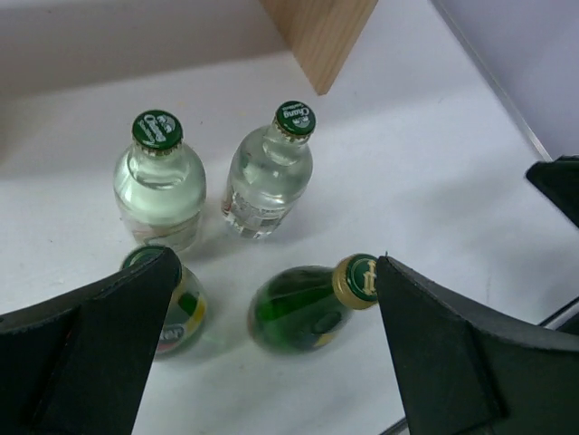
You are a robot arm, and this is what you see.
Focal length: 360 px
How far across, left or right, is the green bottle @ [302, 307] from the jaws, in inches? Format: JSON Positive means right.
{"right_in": 0.6}
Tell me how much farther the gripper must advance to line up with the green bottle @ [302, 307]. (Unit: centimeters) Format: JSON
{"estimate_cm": 1.8}
